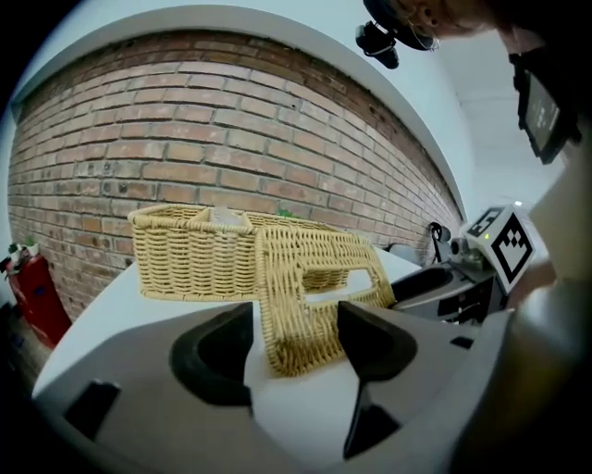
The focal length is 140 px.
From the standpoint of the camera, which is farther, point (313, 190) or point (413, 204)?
point (413, 204)

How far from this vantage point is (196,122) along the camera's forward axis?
10.62 inches

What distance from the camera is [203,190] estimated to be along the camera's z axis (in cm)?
33.4

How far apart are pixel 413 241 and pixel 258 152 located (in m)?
1.126

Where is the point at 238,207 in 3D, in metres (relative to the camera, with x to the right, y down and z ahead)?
(-0.171, -0.083, 0.384)

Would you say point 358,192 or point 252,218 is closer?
point 252,218

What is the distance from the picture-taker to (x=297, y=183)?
0.430 meters

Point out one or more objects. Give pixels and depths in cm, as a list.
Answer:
- brick wall [232,140]: 32.4 cm

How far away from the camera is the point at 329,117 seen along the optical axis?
0.400 meters

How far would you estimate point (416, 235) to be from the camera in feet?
2.804

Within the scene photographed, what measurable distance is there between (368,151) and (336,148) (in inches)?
6.86

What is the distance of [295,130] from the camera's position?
1.239 feet

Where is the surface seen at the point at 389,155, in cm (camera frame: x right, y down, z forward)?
(44.9, -39.4, 54.8)

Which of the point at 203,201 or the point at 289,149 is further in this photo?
the point at 289,149

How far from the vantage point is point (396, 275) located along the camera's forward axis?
0.347m

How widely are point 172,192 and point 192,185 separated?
0.063 m

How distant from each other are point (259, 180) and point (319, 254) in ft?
1.081

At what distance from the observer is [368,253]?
181 mm
